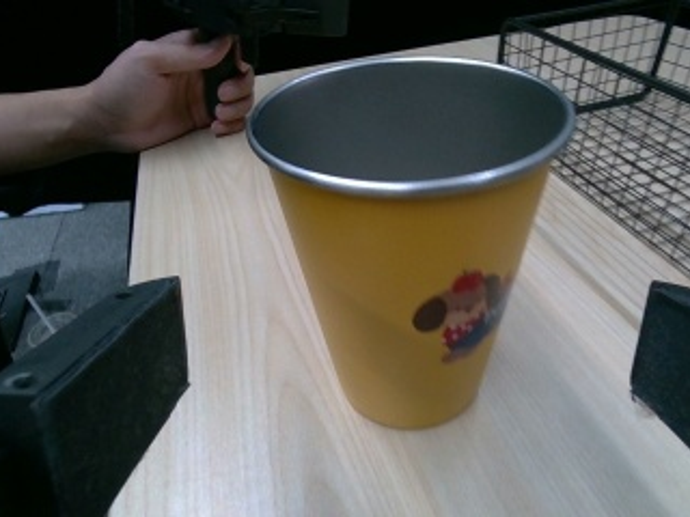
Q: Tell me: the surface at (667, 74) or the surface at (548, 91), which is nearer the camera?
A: the surface at (548, 91)
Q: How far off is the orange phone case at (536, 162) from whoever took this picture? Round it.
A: The camera can't see the orange phone case from here.
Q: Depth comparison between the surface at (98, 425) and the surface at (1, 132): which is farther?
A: the surface at (1, 132)
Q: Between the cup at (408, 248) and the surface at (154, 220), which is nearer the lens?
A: the cup at (408, 248)
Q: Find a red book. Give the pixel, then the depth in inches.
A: I can't tell, because I don't see any red book.
